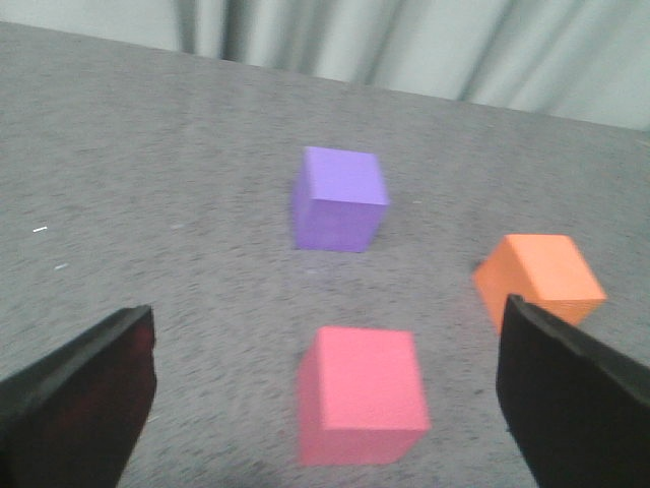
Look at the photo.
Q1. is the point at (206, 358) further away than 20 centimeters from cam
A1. yes

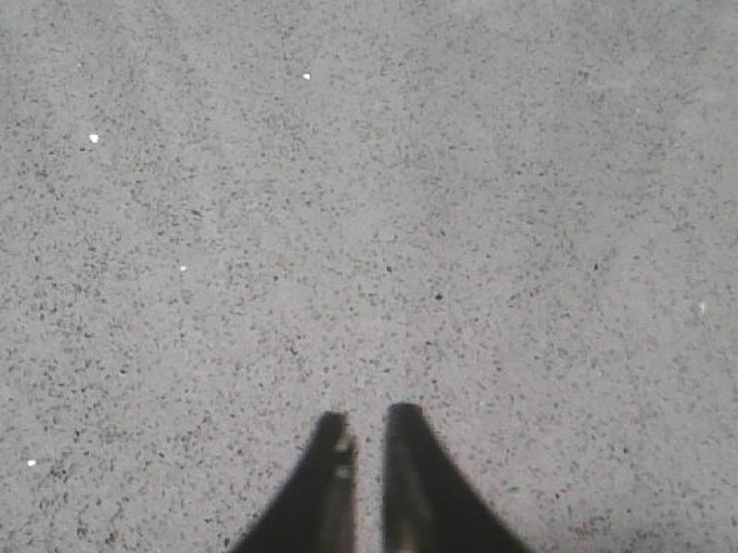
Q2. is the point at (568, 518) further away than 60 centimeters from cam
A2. no

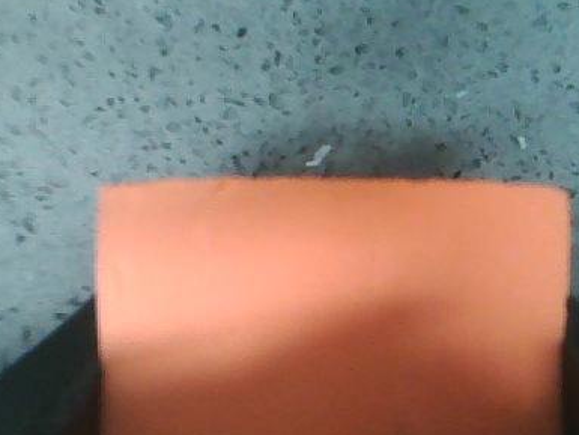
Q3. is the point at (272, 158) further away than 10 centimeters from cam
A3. yes

